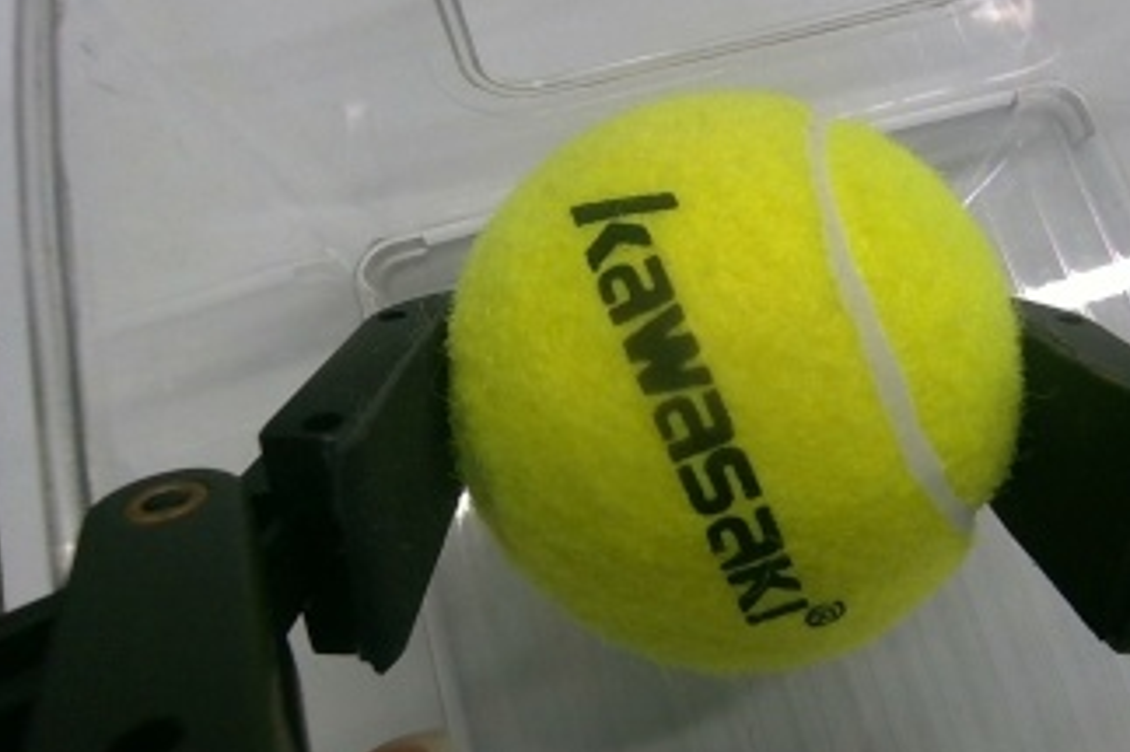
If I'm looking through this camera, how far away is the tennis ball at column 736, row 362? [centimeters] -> ~7.5 centimeters
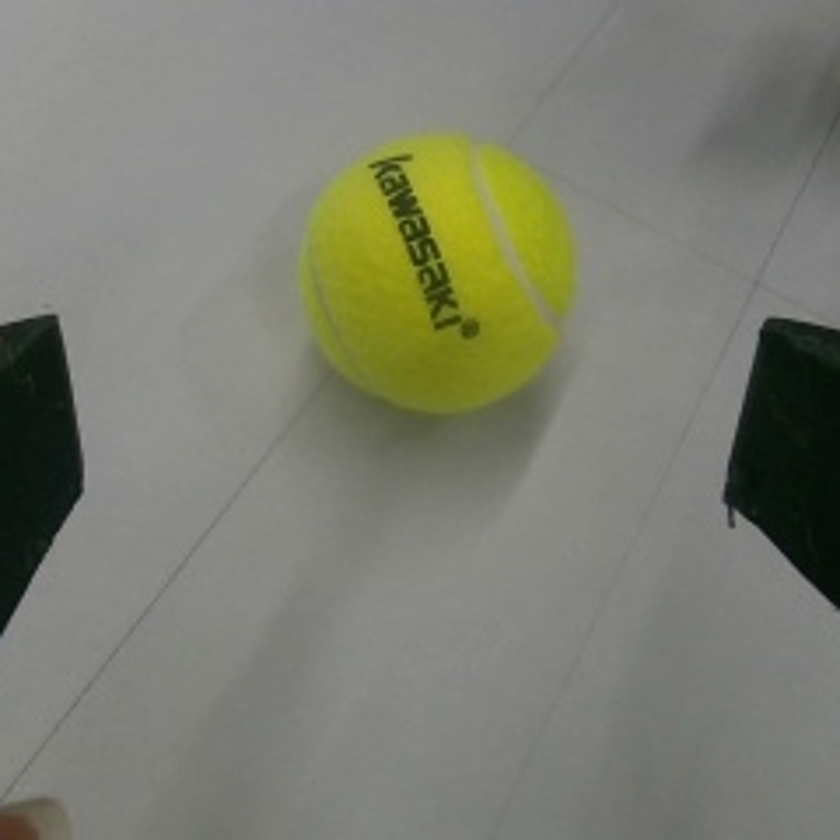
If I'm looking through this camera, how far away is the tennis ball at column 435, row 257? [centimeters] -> ~15.6 centimeters
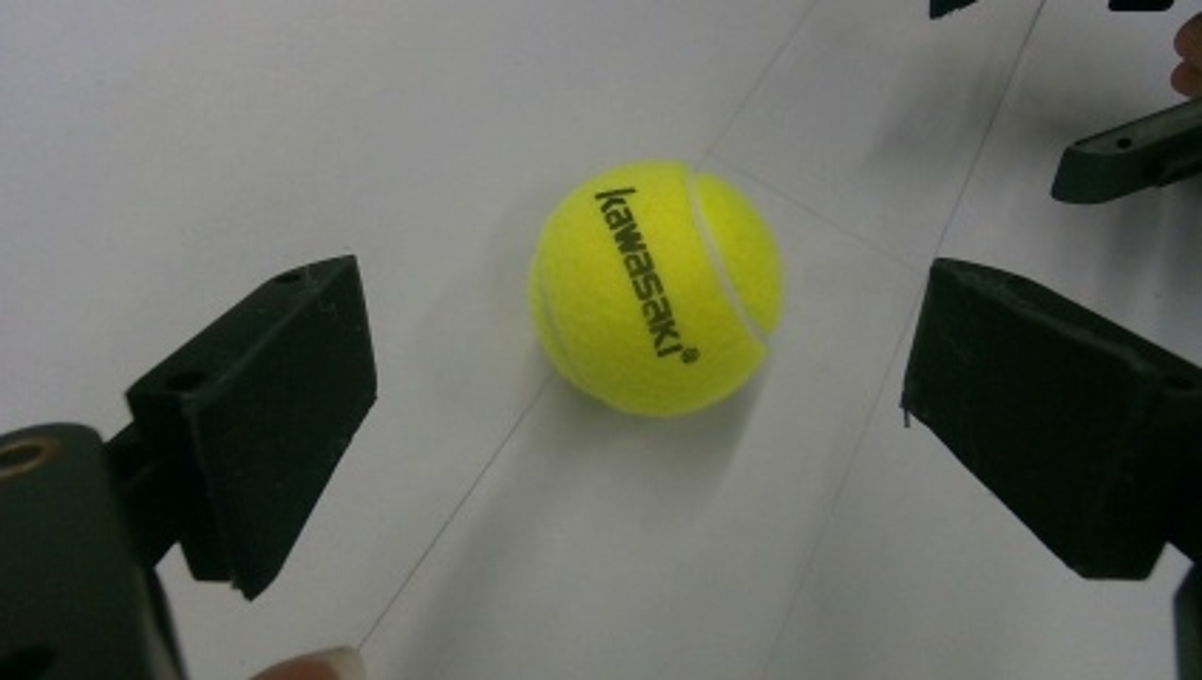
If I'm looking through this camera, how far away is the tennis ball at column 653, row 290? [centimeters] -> ~13.5 centimeters
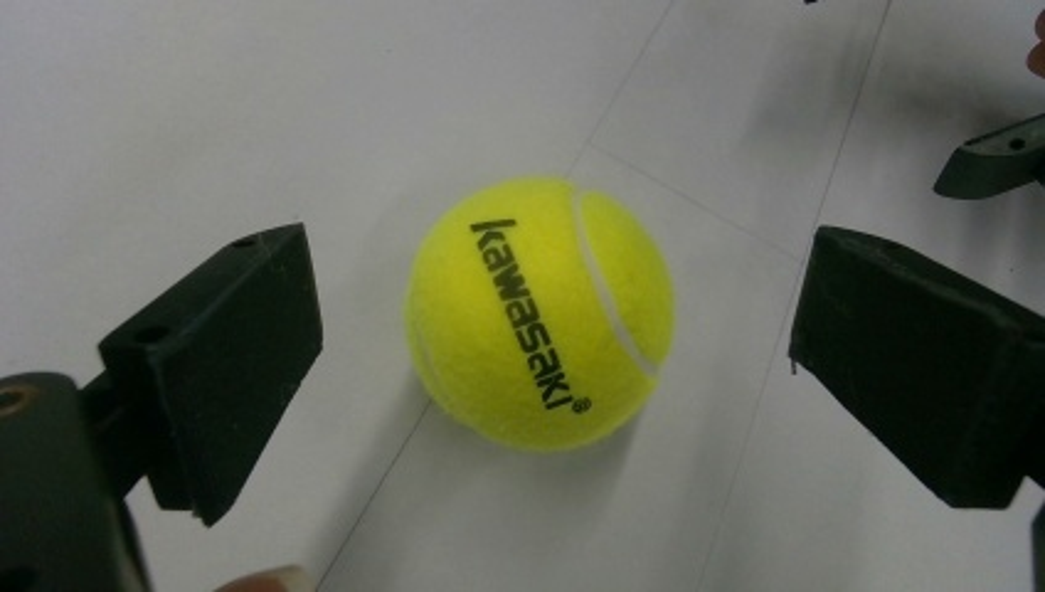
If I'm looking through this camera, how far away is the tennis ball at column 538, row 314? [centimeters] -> ~10.4 centimeters
